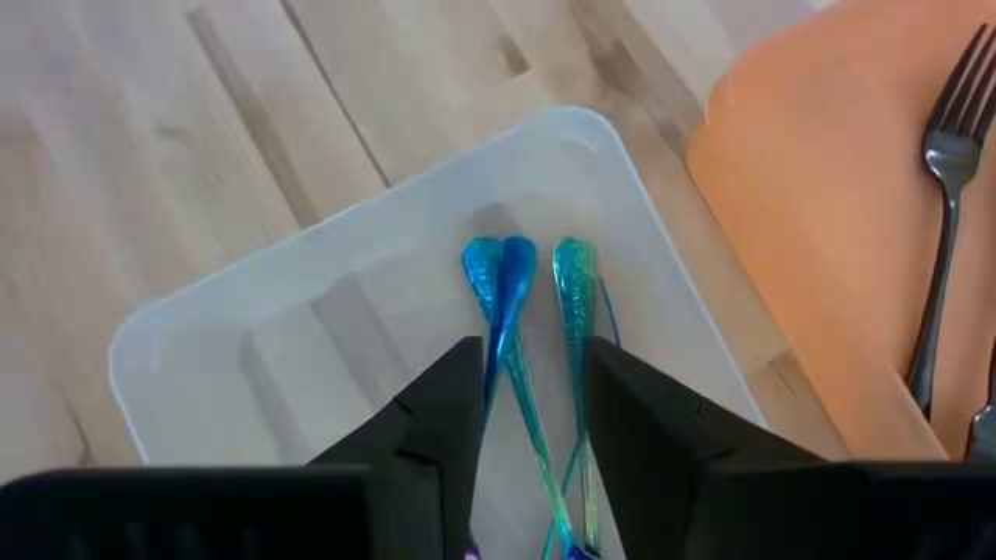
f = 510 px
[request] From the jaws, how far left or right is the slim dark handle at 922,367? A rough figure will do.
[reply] Right 18 centimetres
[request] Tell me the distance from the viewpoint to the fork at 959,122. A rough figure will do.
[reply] 23 centimetres
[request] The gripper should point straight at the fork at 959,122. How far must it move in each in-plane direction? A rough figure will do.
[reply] Right 20 centimetres and up 4 centimetres
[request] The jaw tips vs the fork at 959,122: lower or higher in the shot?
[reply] Lower
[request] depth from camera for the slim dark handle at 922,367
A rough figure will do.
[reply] 22 centimetres
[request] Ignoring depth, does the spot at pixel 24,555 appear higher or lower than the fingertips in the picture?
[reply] Lower
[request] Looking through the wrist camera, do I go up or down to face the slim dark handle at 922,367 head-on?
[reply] Down
